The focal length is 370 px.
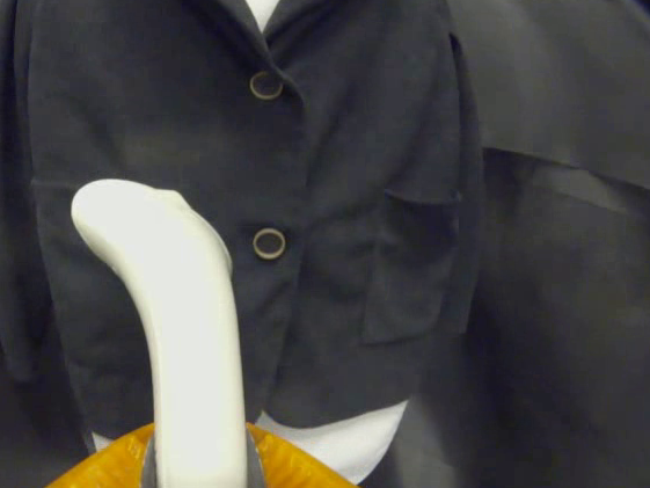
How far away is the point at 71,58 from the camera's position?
0.163 meters

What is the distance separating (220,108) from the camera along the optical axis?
21.9cm

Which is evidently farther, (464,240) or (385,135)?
(464,240)

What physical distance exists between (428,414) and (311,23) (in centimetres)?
90.4

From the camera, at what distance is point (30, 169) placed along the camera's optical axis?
0.626ft

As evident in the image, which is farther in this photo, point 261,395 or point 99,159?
point 261,395

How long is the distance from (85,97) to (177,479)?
0.232m

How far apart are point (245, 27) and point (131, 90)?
3.32 inches

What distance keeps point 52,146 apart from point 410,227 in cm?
26.9

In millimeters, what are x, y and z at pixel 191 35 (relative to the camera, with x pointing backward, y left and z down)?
(-191, 70, -155)

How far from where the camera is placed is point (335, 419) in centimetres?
31.1

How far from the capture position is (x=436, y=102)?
0.975ft

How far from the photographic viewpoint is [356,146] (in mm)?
273

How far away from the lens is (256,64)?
219 mm

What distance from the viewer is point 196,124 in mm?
214

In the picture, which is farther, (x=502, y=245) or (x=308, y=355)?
(x=502, y=245)

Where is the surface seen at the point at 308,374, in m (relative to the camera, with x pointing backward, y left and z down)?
(-0.290, 0.009, 0.122)
